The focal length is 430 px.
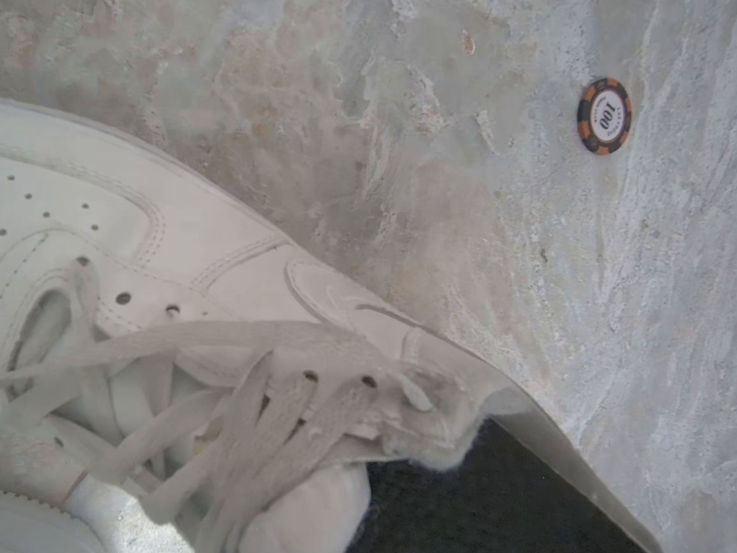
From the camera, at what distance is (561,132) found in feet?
0.941

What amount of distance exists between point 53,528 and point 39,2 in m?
0.187

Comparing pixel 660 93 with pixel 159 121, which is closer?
pixel 159 121

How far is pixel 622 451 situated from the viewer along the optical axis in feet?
1.087

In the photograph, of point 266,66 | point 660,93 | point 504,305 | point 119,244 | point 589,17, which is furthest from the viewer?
point 660,93

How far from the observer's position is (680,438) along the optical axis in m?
0.362

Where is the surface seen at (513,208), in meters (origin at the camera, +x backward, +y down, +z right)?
(-0.272, -0.033, 0.076)

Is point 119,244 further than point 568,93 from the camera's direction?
No

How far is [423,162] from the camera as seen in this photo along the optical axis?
239mm

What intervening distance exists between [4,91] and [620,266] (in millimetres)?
342

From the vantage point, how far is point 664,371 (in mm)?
348

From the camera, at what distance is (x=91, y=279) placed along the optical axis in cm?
11.6

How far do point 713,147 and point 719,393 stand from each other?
16.4 centimetres

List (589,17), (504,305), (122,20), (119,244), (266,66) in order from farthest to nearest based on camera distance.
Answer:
(589,17) → (504,305) → (266,66) → (122,20) → (119,244)

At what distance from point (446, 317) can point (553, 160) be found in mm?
107

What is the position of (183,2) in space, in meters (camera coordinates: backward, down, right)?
(-0.174, -0.105, -0.076)

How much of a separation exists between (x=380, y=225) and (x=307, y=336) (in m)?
0.127

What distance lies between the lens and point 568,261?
0.295 m

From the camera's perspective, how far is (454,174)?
0.818 ft

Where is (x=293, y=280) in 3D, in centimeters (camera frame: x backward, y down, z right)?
(-13.0, 0.2, -2.4)

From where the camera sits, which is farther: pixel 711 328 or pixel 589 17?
pixel 711 328

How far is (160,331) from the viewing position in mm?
106

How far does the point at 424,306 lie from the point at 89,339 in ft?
0.564
